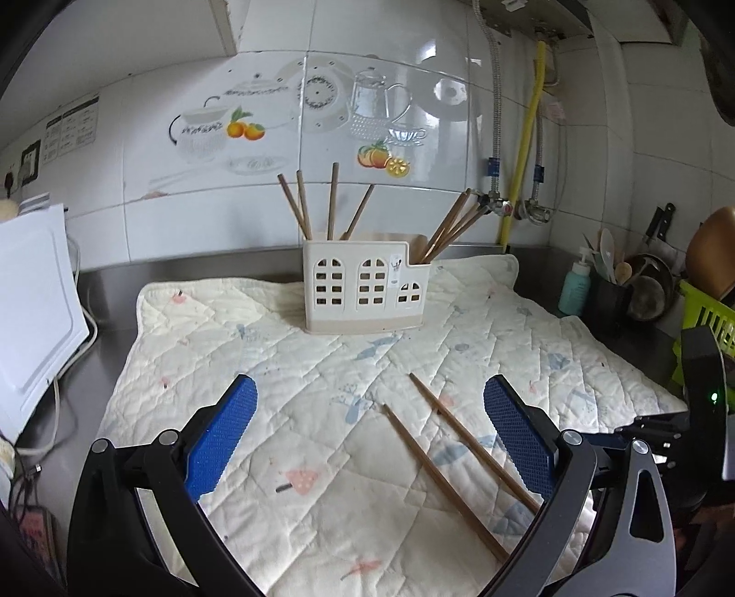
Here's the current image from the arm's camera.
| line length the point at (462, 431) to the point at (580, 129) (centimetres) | 76.4 |
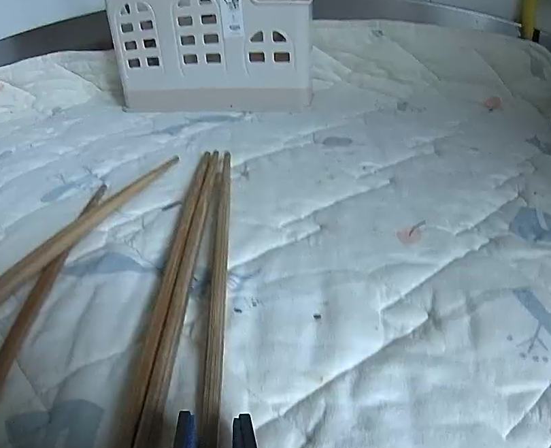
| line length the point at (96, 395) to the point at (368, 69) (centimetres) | 42.5 |
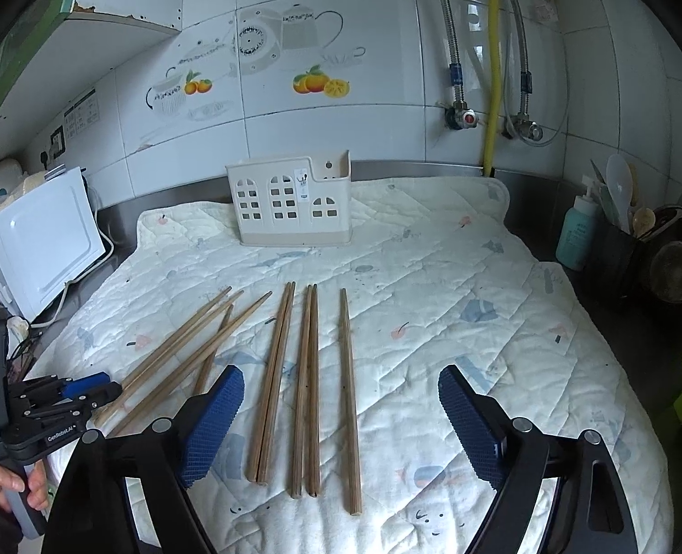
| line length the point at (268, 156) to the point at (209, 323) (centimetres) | 34.8 |
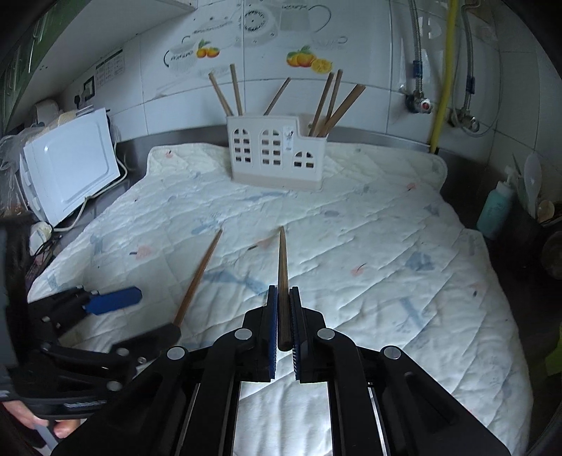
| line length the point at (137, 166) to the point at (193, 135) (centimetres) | 27.1 |
